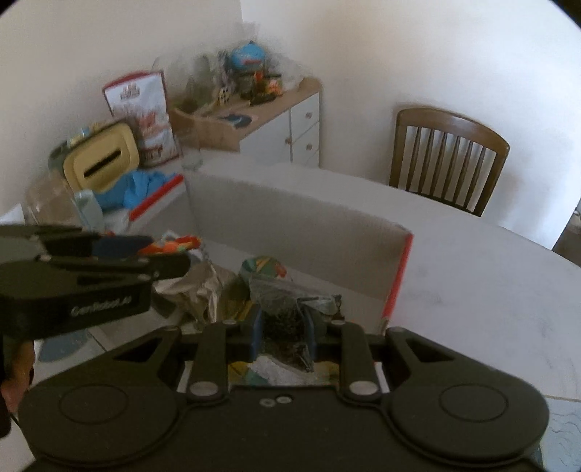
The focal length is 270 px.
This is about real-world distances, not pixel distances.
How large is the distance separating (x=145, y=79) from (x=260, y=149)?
36.2 cm

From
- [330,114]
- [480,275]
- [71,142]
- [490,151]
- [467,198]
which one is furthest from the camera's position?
[330,114]

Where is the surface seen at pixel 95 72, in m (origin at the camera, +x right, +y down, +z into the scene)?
(-0.498, -0.461, 0.460)

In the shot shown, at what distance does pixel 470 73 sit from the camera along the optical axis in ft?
2.095

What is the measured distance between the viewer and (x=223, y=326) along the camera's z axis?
0.312 ft

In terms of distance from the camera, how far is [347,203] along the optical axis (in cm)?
43.0

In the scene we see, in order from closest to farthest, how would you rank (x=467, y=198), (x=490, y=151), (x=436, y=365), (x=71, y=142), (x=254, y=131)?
(x=436, y=365) → (x=71, y=142) → (x=254, y=131) → (x=490, y=151) → (x=467, y=198)

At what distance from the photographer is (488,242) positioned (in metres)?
0.351

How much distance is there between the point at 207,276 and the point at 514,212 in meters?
1.272

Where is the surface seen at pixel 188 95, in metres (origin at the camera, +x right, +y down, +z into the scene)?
(-0.287, -0.454, 0.674)

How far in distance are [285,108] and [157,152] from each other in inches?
16.37

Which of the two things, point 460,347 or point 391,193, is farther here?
point 391,193

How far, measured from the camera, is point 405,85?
2.640 ft

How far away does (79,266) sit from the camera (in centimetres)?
11.0

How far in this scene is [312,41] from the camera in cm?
82.8

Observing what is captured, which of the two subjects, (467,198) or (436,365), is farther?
(467,198)

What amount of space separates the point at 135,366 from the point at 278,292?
0.091m

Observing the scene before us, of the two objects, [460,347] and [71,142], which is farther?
[71,142]

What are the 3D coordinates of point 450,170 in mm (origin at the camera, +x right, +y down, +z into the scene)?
(639, -304, 877)

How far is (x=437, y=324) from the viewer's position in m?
0.270

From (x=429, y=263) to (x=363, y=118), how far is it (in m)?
0.853

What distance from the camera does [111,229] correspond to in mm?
418

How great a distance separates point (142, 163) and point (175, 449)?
649mm
